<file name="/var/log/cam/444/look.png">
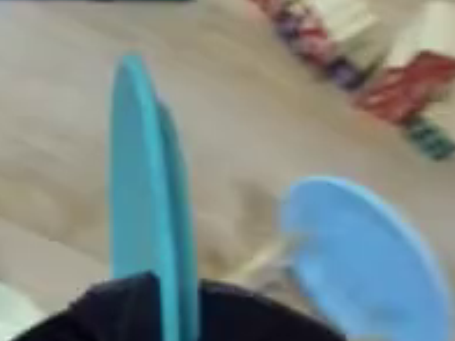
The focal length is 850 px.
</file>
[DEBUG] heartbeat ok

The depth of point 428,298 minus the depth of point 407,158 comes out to -13.3 centimeters.
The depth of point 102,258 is 48.3 centimeters.
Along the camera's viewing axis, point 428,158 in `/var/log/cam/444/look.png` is 54.5 centimeters out.
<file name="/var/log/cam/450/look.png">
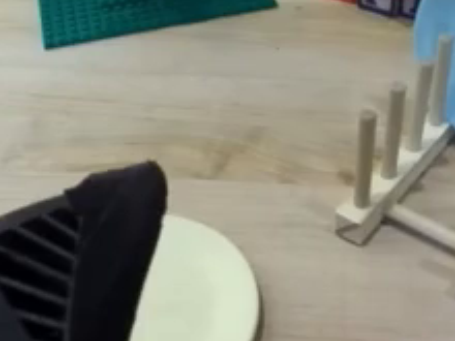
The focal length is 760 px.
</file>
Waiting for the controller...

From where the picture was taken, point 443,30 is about 38.0 centimeters away.
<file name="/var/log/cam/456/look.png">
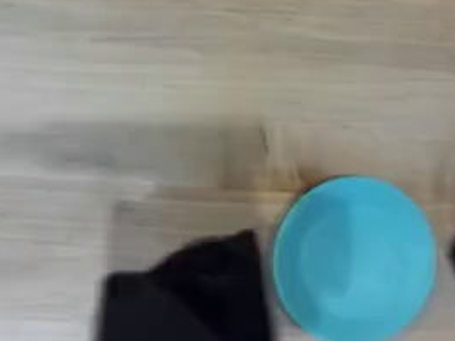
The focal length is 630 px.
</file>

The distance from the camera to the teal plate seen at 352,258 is 43.1 centimeters.
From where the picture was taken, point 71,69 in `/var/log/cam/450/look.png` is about 50.0 centimeters away.
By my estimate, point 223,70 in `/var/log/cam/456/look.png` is 42.5 centimeters from the camera.
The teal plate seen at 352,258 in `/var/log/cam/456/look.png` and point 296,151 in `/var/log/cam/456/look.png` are 8.3 centimeters apart.
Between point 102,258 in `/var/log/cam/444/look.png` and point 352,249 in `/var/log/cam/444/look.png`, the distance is 14.2 centimeters.
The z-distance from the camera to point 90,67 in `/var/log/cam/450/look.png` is 49.8 centimeters.
